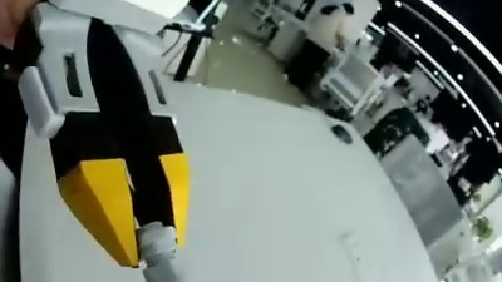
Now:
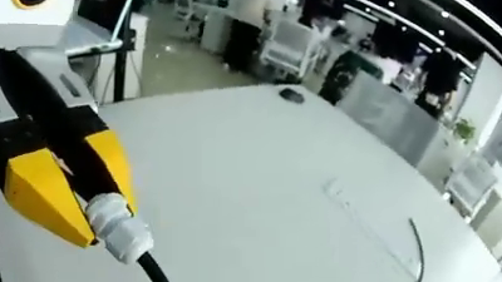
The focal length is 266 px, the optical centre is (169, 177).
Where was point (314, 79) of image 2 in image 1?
[364, 121]
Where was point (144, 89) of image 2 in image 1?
[201, 72]
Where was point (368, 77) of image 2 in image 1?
[415, 140]
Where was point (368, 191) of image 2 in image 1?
[378, 252]
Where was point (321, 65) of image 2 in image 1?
[375, 110]
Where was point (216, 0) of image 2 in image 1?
[295, 10]
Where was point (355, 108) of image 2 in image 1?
[393, 166]
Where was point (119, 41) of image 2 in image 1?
[202, 26]
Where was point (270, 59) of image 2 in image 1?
[330, 87]
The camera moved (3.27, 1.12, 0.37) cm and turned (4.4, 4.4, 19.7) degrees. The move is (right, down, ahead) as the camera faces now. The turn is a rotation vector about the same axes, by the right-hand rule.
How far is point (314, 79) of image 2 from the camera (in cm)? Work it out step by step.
Same point in image 1: (364, 121)
Lens distortion: too large to triangulate
Depth by eye ≈ 371.9 cm
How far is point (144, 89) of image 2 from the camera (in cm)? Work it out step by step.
Same point in image 1: (201, 72)
Lens distortion: too large to triangulate
Depth by eye ≈ 233.9 cm
